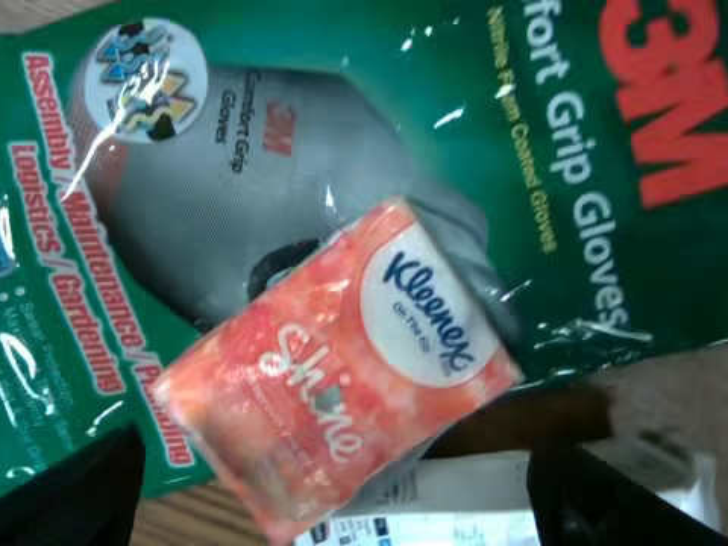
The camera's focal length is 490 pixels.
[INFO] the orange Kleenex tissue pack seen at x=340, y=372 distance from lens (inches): 4.3
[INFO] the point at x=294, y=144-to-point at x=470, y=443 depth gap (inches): 1.3
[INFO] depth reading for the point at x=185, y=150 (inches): 4.9
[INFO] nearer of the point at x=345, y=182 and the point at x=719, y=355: point at x=345, y=182
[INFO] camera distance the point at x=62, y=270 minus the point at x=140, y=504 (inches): -1.3
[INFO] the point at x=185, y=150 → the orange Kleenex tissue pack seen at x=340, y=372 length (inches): 2.7
